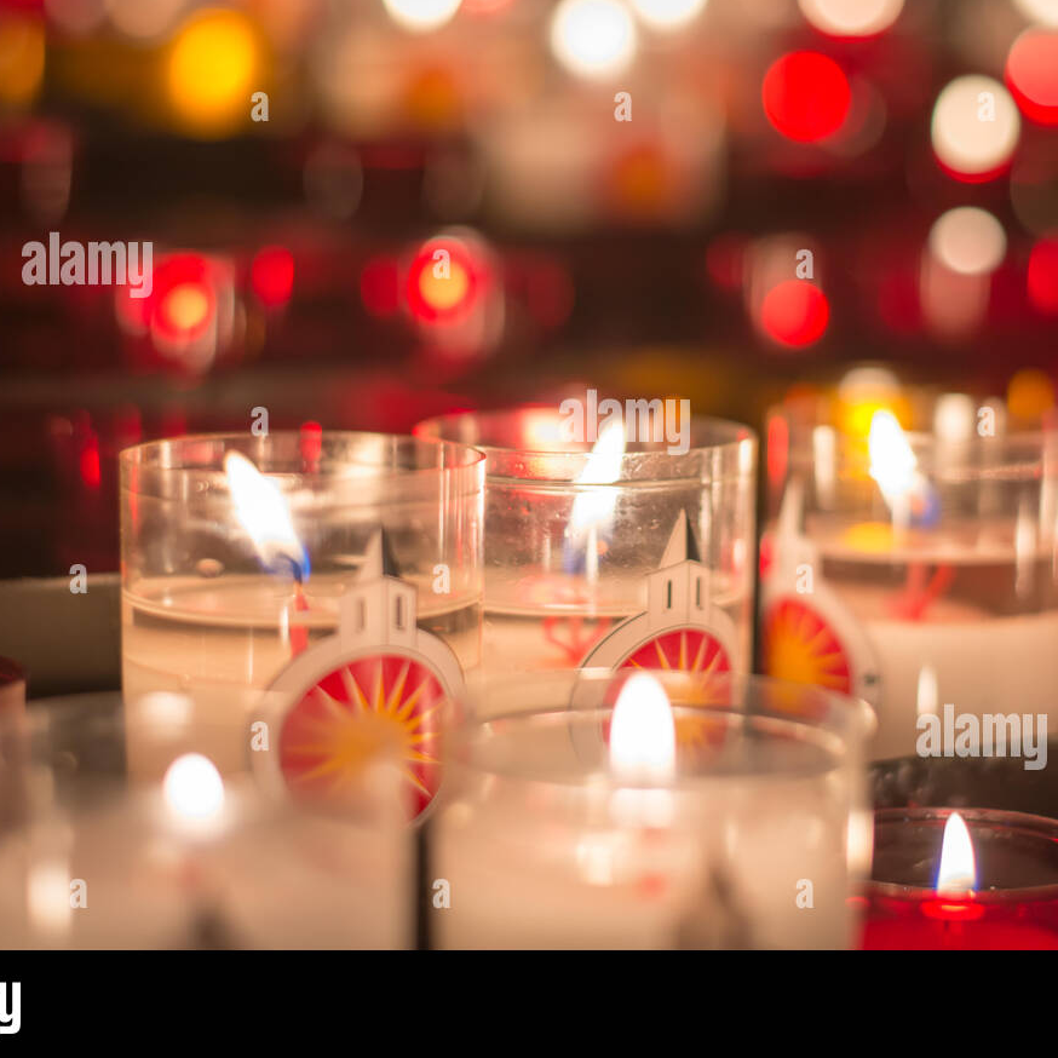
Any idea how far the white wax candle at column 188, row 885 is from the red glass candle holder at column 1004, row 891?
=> 5.5 in
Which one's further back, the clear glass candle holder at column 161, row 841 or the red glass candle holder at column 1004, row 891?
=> the red glass candle holder
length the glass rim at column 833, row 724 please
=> 2.4 in
